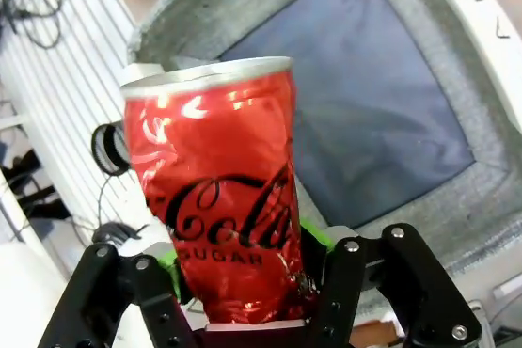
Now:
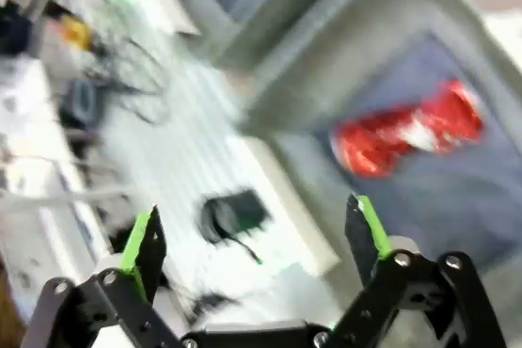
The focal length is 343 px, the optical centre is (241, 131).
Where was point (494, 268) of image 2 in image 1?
[409, 205]
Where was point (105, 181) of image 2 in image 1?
[1, 113]
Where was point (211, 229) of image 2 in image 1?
[109, 159]
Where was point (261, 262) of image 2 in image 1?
hidden
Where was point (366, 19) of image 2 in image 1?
out of view
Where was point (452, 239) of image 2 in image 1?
[365, 173]
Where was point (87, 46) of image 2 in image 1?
out of view
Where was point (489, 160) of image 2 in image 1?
[407, 96]
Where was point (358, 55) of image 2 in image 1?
out of view
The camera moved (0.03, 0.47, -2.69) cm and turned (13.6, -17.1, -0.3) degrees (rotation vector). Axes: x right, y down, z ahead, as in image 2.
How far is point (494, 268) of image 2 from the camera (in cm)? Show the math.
Same point in image 1: (409, 205)
Lens distortion: too large to triangulate
Depth ≈ 24.1 cm
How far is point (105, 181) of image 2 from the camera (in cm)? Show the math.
Same point in image 1: (1, 113)
Lens distortion: too large to triangulate
Depth ≈ 89.0 cm
